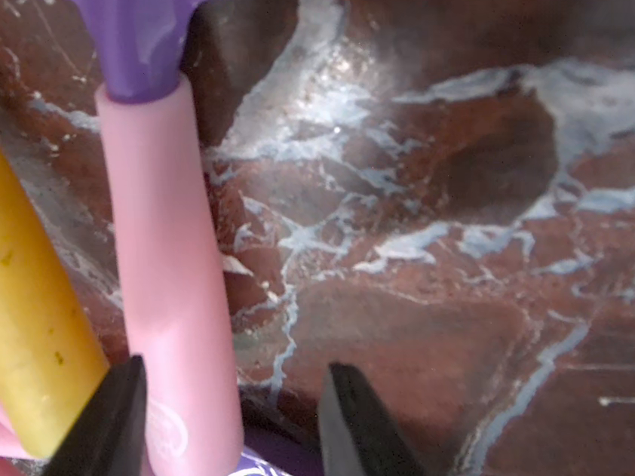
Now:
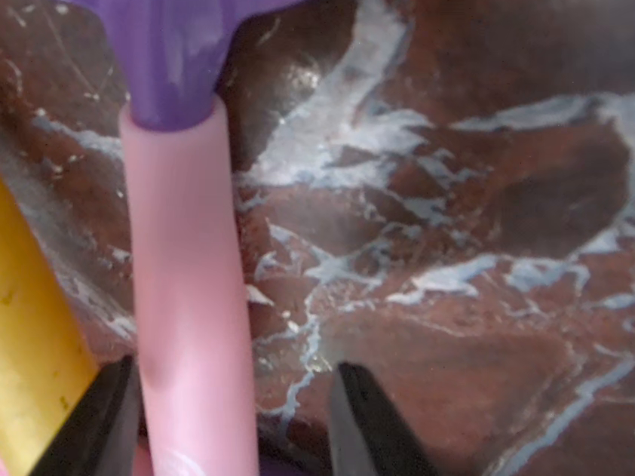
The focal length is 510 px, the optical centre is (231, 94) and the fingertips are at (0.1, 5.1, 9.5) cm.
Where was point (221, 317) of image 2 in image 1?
[197, 276]
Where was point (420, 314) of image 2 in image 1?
[385, 283]
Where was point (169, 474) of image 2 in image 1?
[153, 426]
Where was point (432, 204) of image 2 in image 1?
[384, 174]
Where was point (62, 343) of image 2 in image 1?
[57, 304]
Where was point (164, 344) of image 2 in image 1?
[145, 301]
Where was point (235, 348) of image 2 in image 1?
[212, 306]
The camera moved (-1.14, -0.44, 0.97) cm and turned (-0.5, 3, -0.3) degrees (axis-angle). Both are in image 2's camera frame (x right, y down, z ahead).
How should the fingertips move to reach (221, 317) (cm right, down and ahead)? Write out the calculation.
In image 1: (197, 276)
Lens distortion: small
Corrected for the turn = (197, 276) rotated by (0.5, -3, 0.3) degrees = (169, 272)
Disparity in x = 169 - 221 = -52 px
Pixels from centre = 169 - 231 = -62 px
Depth = (focal length * move right - pixels from centre * move ahead) / disparity = (510 * (-1.14) - (-62) * 0.97) / (-52) = (-581.4 - (-60.14)) / (-52) = -521.26 / (-52) = 10.0 cm
Right of the camera ~ -0.2 cm
Down from the camera ~ 4.1 cm
From the fingertips = (right, down, depth) - fingertips = (-0.2, 4.1, 10.0) - (0.1, 5.1, 9.5) = (-0.3, -1.0, 0.5) cm
Would closing now pinch that exact spot? maybe
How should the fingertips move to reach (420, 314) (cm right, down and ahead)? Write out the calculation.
In image 1: (385, 283)
Lens distortion: small
Corrected for the turn = (385, 283) rotated by (0.5, -3, 0.3) degrees = (355, 276)
Disparity in x = 355 - 420 = -65 px
Pixels from centre = 355 - 231 = 124 px
Depth = (focal length * move right - pixels from centre * move ahead) / disparity = (510 * (-1.14) - 124 * 0.97) / (-65) = (-581.4 - 120.28) / (-65) = -701.68 / (-65) = 10.8 cm
Right of the camera ~ 4.0 cm
Down from the camera ~ 4.4 cm
From the fingertips = (right, down, depth) - fingertips = (4.0, 4.4, 10.8) - (0.1, 5.1, 9.5) = (3.9, -0.7, 1.3) cm
Would closing now pinch that exact spot? maybe
